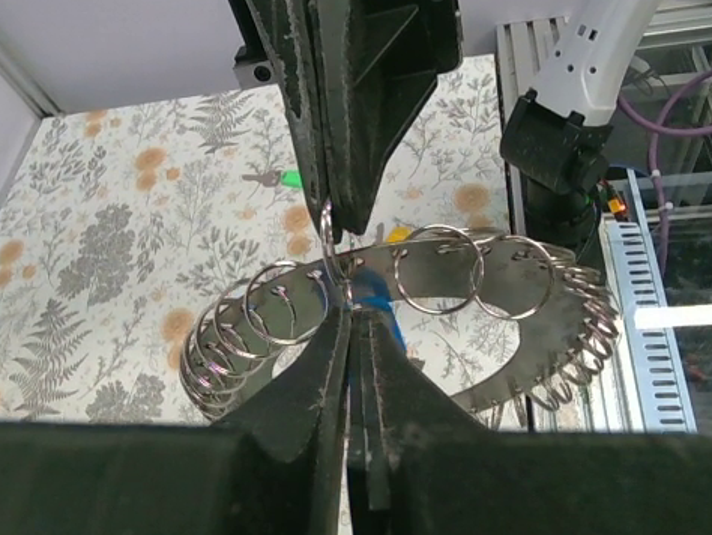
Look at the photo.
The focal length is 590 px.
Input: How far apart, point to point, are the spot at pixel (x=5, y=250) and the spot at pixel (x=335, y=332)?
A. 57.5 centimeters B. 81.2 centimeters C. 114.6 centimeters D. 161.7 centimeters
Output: B
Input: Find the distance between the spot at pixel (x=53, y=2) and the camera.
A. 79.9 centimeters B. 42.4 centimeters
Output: A
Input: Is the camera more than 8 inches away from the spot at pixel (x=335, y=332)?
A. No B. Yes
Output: A
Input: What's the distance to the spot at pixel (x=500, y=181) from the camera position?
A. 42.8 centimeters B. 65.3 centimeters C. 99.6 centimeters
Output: B
